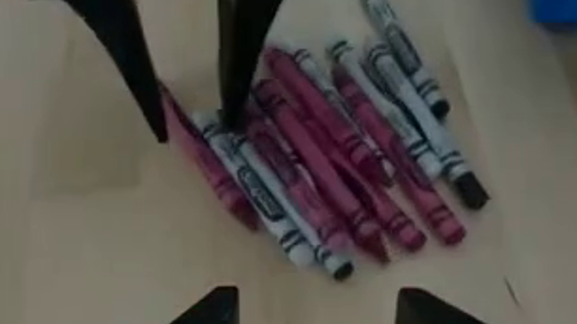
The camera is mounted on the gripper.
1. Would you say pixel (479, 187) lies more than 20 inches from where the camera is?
Nope
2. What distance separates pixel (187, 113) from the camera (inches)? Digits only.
10.5
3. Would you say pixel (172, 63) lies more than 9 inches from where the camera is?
Yep
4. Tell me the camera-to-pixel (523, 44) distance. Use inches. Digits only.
10.7
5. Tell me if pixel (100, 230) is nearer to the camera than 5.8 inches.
Nope
